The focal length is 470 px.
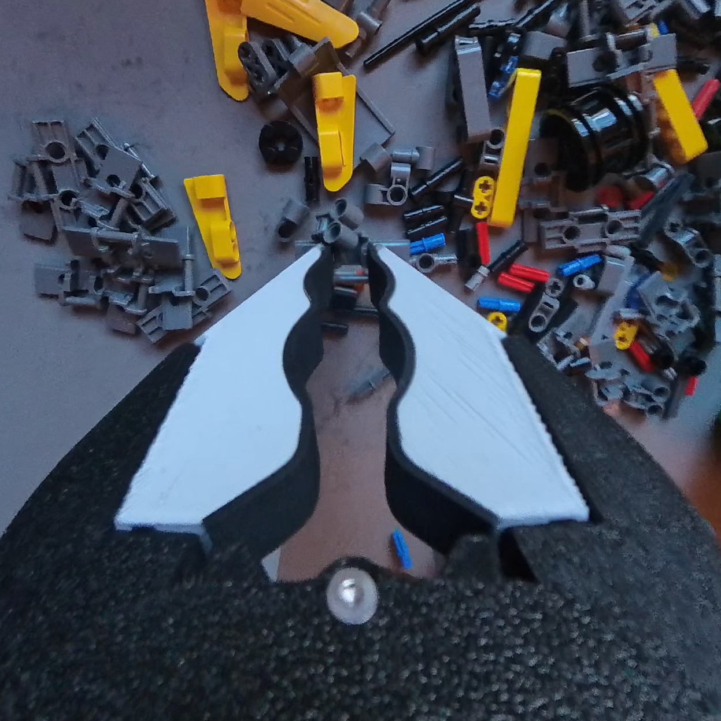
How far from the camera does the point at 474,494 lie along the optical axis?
2.76 inches

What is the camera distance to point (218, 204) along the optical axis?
16.5 cm

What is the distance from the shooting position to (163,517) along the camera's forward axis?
67 mm

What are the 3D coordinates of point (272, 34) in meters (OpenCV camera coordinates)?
(-0.031, -0.115, 0.147)

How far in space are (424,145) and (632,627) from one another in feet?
0.481

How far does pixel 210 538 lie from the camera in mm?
66

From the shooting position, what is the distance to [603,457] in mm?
76

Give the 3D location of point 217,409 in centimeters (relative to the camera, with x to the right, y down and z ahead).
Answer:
(-2.5, 0.7, 8.1)

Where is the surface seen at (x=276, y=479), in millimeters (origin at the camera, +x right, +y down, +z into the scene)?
(-12, 16, 71)

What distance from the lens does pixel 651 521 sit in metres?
0.068

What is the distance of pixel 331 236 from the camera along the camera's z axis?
0.165m

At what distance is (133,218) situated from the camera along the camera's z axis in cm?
16.2

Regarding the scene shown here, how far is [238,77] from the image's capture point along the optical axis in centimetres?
14.8
